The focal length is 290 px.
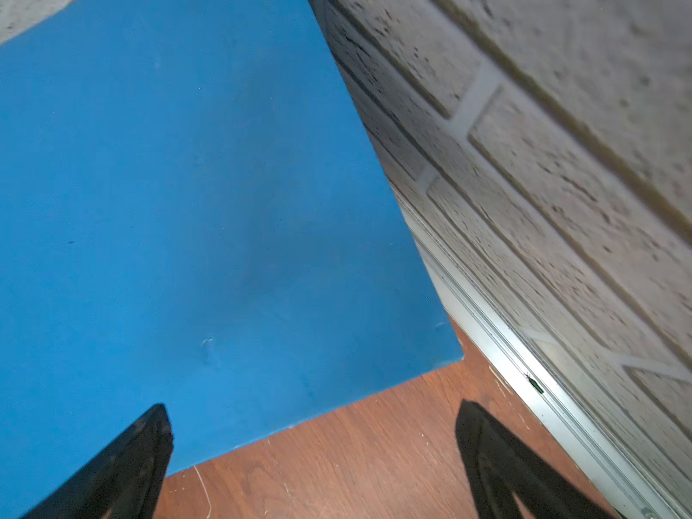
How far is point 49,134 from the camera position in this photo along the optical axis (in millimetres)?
138

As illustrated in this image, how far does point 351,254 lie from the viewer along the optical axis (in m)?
0.126

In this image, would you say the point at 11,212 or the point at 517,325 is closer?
the point at 11,212

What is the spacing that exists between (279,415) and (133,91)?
0.164m

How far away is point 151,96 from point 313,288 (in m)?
0.124

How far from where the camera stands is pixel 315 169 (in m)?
0.131

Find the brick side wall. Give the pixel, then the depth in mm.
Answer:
(568, 179), 120 mm

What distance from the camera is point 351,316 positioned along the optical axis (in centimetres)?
12.4

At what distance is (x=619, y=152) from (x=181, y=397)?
0.180 metres

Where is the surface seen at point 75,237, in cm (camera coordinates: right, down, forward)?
(-13.3, -1.0, 13.1)

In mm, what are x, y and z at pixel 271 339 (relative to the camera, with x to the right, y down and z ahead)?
(-33, 32, 123)

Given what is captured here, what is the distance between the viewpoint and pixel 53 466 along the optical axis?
11.9 cm

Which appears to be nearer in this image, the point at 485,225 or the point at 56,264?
the point at 56,264

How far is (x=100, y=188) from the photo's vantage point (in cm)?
13.4

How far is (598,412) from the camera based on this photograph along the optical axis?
26.2cm

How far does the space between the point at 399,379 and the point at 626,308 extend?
11.1 centimetres

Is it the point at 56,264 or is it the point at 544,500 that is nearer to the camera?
the point at 544,500

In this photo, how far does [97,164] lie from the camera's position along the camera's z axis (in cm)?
13.5
